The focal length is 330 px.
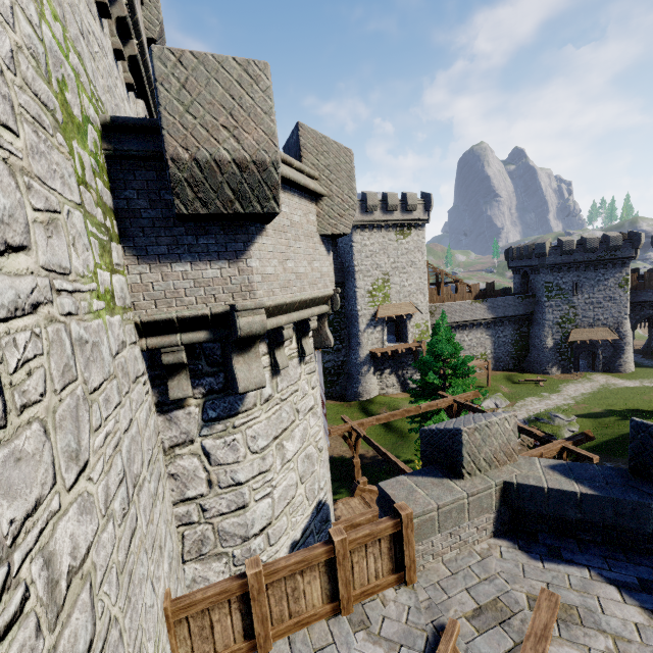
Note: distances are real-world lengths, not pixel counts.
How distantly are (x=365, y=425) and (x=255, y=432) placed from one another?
11.0 meters

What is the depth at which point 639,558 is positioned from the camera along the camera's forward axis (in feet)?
16.9

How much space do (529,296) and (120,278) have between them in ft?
163

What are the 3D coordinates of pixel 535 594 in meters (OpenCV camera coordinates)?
(3.04, 3.90, 4.76)

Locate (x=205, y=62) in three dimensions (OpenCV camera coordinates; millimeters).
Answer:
(-1420, -3097, 3834)

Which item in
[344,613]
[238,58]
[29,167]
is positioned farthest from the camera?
[344,613]

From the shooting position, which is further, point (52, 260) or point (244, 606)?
point (244, 606)

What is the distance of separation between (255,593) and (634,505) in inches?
225

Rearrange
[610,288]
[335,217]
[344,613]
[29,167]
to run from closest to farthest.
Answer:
[29,167]
[344,613]
[335,217]
[610,288]

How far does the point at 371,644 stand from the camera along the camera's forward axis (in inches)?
169

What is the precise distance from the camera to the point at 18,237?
5.89ft

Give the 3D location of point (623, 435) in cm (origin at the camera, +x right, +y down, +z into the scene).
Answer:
(2307, 843, 2533)

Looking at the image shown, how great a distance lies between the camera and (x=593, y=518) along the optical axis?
5.27 metres

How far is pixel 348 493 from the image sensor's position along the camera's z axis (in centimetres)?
2158

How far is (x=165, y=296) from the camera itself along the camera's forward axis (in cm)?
452

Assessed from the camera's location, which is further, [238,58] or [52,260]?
[238,58]

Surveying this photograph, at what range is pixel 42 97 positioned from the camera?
238cm

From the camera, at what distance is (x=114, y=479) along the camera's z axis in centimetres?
277

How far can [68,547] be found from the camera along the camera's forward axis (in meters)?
1.86

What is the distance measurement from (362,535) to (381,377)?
34.6 metres

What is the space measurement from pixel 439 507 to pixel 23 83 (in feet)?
21.9

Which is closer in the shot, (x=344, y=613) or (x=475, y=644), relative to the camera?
(x=475, y=644)

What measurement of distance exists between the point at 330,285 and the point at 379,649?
6.15 m
